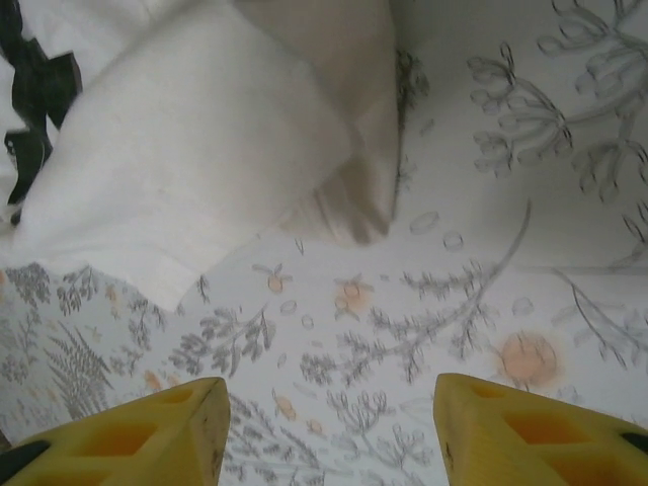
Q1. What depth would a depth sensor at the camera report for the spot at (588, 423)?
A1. about 66 mm

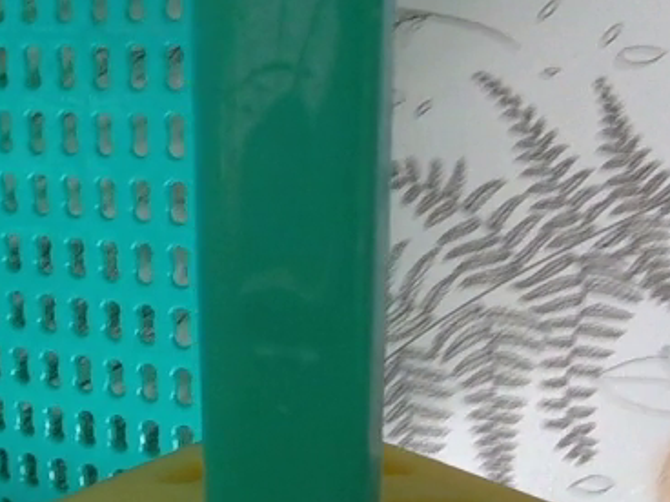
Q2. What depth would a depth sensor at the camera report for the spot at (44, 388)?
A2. about 178 mm

